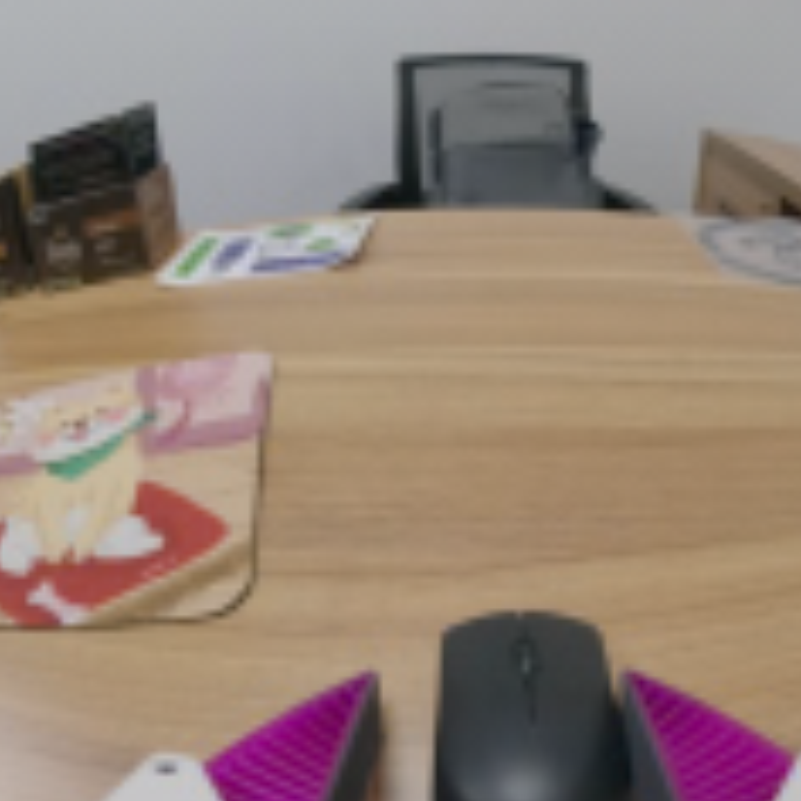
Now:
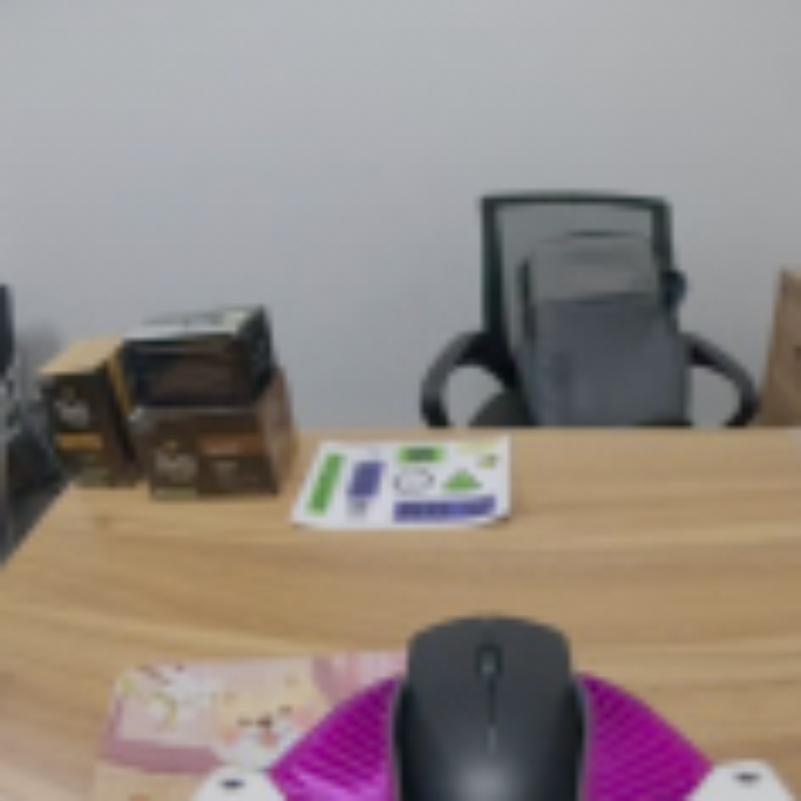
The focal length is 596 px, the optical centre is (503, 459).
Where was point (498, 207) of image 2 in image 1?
[416, 68]
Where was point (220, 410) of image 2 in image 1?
[103, 191]
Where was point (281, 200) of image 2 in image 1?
[211, 82]
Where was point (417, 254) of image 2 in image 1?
[341, 125]
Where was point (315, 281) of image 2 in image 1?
[242, 157]
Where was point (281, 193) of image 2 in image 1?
[211, 76]
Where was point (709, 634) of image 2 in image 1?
[549, 340]
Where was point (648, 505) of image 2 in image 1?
[506, 253]
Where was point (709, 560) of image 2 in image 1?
[562, 289]
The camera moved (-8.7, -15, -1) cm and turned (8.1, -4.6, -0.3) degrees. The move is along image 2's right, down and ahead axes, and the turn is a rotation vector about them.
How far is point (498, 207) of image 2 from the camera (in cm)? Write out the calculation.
Same point in image 1: (416, 68)
Lens distortion: too large to triangulate
Depth ≈ 122.6 cm
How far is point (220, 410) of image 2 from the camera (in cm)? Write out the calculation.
Same point in image 1: (103, 191)
Lens distortion: too large to triangulate
Depth ≈ 50.0 cm
